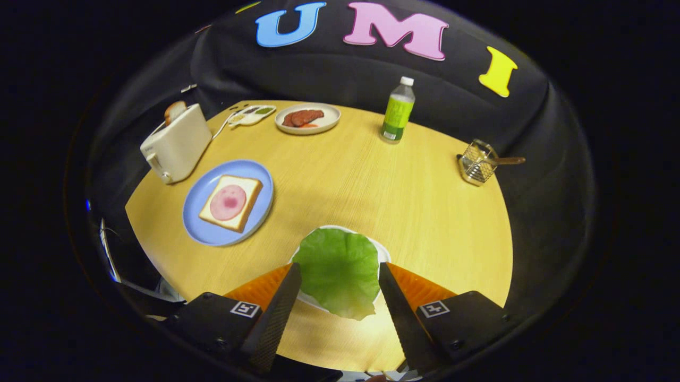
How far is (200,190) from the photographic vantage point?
0.271 meters

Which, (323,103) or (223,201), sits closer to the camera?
(223,201)

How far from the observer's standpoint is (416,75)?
0.419 meters

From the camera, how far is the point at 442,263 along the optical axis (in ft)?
0.783

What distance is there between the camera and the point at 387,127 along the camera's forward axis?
406mm

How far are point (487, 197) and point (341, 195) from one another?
37.5cm

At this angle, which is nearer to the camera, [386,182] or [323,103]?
[386,182]

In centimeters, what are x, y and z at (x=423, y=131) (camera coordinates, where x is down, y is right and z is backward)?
(-26.2, 26.7, -51.3)

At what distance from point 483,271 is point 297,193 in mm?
400

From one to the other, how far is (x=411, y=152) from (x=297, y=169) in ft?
0.964

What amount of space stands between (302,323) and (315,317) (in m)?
0.023

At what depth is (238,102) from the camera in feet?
2.255

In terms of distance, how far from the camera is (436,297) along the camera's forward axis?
0.255ft

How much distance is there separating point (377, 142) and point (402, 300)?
0.431 metres

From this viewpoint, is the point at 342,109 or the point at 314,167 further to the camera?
the point at 342,109

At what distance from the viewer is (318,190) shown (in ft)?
1.055

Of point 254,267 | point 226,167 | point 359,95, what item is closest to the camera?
point 254,267

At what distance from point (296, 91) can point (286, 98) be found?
0.071 meters

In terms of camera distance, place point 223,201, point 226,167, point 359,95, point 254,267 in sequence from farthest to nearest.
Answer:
point 359,95
point 226,167
point 223,201
point 254,267

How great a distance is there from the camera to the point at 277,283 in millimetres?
104

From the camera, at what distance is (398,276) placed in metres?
0.116

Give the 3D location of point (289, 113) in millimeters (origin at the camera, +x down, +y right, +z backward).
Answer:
(-308, -178, -475)

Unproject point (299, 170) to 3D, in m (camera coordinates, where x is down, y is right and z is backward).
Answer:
(-0.066, -0.095, -0.351)
